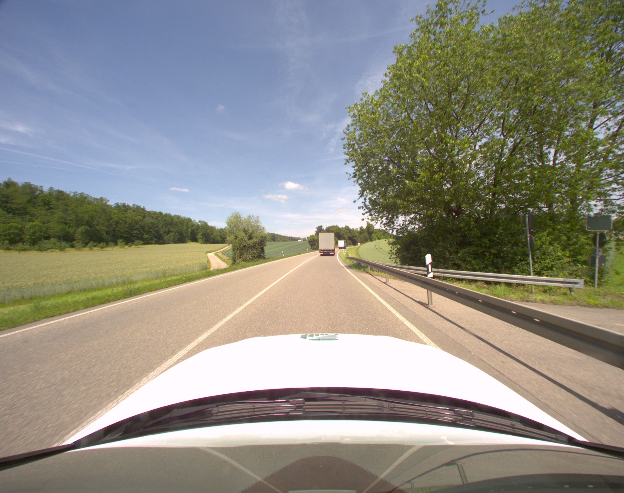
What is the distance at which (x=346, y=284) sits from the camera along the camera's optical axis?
9492 mm

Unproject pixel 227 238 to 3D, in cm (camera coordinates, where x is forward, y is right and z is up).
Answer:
(4011, -1529, 111)

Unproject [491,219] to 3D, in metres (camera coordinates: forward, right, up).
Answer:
(10.41, 7.80, 1.13)

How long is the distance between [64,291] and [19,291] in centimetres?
221

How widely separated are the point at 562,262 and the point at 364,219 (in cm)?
979

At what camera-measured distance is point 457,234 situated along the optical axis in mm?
11406

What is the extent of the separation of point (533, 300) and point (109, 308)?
13035 mm

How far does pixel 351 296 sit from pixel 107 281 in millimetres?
23890

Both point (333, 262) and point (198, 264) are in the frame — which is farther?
point (198, 264)

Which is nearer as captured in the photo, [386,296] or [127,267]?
[386,296]

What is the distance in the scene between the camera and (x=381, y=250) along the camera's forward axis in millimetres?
75903

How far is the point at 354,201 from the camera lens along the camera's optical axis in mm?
15615

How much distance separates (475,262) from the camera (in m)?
10.9

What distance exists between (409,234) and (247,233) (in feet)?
92.6

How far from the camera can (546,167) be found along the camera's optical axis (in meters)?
9.35

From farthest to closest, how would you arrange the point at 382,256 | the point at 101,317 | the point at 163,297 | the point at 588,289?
the point at 382,256 → the point at 588,289 → the point at 163,297 → the point at 101,317

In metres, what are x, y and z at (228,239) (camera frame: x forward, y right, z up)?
(37.24, -13.99, 0.92)

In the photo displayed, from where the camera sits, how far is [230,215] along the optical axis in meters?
40.6

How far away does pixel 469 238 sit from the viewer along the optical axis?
1158 cm

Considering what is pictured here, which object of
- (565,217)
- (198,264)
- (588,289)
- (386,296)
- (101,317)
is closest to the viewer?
(101,317)

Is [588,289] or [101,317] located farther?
[588,289]

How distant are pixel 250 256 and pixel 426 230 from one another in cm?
3013

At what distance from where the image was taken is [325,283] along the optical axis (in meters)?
9.84
